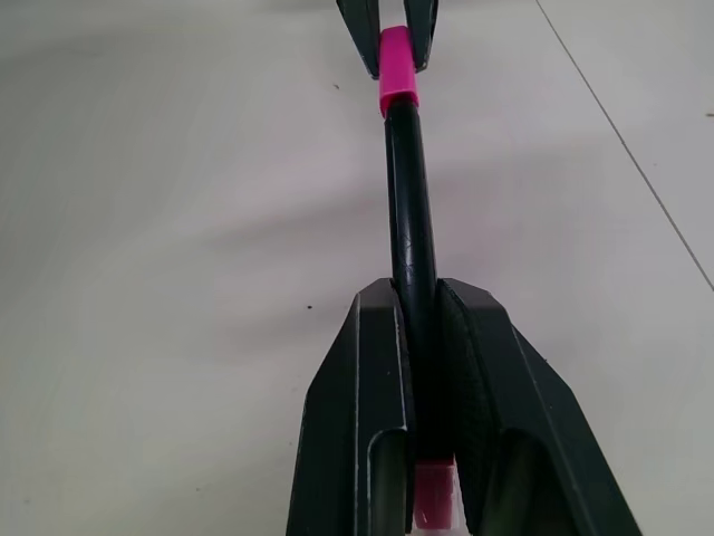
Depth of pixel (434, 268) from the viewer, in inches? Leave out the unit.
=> 3.7
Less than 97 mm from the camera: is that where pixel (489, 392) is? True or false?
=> true
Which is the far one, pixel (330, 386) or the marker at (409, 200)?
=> marker at (409, 200)
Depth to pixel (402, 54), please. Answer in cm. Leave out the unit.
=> 12.5
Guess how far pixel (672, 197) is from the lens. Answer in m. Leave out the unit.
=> 0.242
